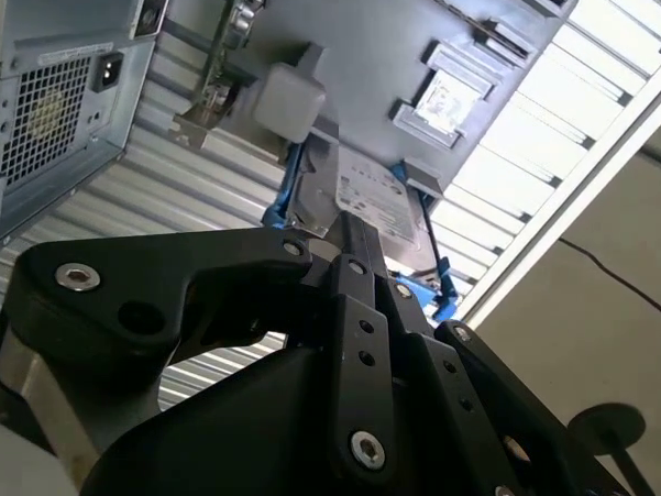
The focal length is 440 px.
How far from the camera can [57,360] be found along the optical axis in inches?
2.66

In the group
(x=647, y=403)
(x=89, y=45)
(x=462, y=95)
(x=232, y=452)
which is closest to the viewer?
(x=232, y=452)

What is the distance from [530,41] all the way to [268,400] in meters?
0.329

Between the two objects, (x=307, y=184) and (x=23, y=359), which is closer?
(x=23, y=359)

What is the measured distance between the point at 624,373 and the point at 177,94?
186.6cm

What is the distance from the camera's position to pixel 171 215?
1.304 feet

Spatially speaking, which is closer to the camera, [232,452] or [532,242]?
[232,452]

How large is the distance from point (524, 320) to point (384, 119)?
134.8 cm

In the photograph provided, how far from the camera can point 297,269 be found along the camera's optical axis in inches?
4.14

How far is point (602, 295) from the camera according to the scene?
1422mm

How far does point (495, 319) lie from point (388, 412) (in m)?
1.532

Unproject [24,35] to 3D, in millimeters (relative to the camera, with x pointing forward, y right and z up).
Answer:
(176, -124, 86)

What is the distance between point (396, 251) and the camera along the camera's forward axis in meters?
0.252

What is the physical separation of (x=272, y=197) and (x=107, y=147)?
13.6 cm

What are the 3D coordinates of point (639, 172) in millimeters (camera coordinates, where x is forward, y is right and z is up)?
(1195, 869, 213)

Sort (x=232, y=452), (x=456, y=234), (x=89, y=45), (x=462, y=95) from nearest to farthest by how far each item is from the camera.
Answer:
(x=232, y=452)
(x=89, y=45)
(x=462, y=95)
(x=456, y=234)

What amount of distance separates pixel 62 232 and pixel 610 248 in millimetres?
1454

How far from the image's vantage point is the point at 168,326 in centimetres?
7.1

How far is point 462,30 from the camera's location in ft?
1.000

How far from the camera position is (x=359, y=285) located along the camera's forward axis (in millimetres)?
108

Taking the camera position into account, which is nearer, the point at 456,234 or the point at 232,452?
the point at 232,452

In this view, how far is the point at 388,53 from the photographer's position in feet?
1.033

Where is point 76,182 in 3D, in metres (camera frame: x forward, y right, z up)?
(0.296, -0.173, 0.045)
